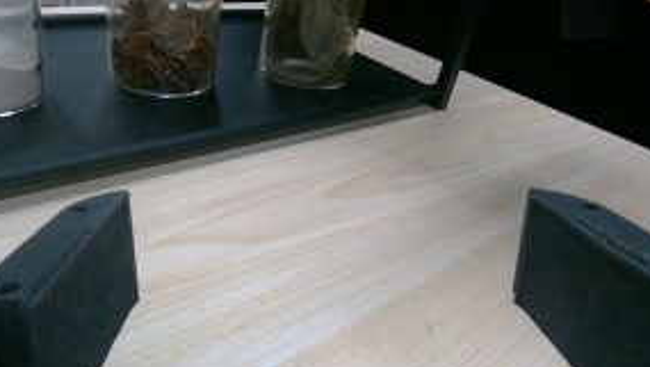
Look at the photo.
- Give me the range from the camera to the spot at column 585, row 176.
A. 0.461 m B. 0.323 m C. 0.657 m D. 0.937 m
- B. 0.323 m
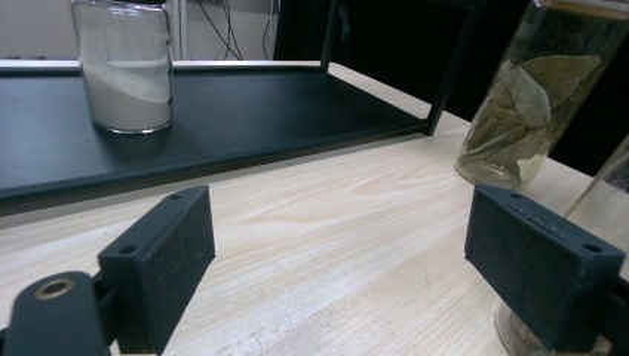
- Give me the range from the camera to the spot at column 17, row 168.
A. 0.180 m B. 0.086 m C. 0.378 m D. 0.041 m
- A. 0.180 m
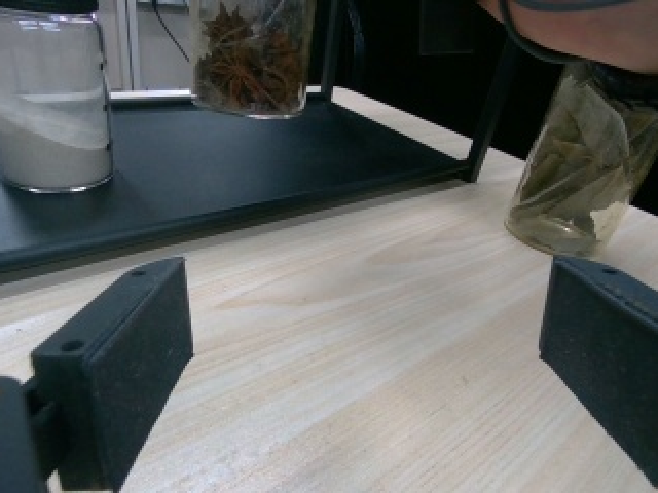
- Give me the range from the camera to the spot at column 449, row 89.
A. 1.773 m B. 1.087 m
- B. 1.087 m
